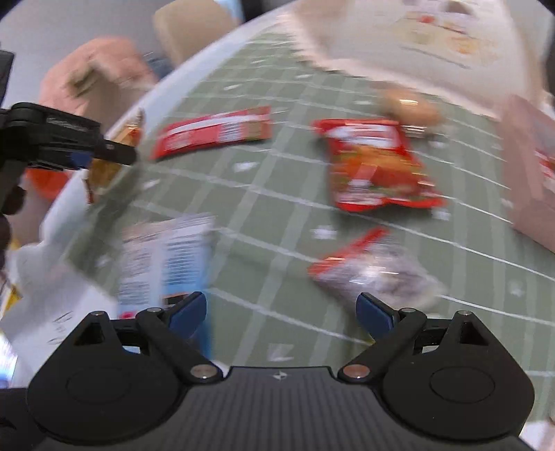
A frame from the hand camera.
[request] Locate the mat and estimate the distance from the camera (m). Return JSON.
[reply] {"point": [278, 215], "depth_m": 0.233}
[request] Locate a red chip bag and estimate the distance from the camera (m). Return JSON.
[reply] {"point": [375, 167], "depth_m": 0.211}
